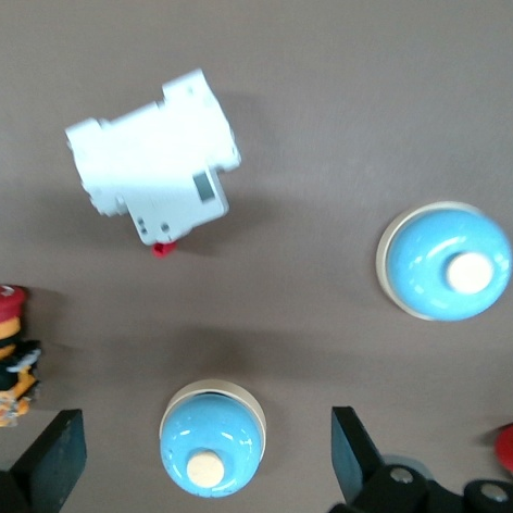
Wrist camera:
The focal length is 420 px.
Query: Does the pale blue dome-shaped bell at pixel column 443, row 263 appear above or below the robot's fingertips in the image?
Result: above
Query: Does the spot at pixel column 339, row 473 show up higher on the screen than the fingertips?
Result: no
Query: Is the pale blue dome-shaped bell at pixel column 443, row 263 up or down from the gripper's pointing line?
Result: up
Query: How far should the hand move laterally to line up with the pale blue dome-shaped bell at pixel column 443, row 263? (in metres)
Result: right by 0.111 metres
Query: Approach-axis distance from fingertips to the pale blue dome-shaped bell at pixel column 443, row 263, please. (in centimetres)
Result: 4.2 centimetres
